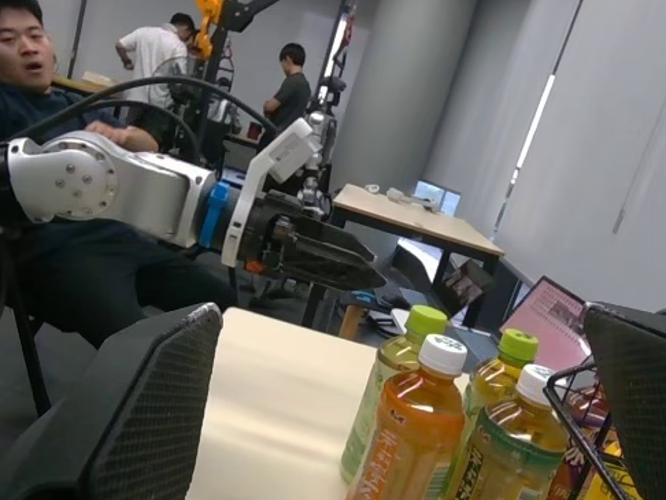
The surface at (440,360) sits 0.35 metres from the camera.
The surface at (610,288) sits 1.32 metres from the camera.
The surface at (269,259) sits 0.38 metres from the camera.
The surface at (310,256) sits 0.38 metres from the camera.
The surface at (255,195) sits 0.38 metres from the camera.
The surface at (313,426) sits 0.51 metres from the camera.
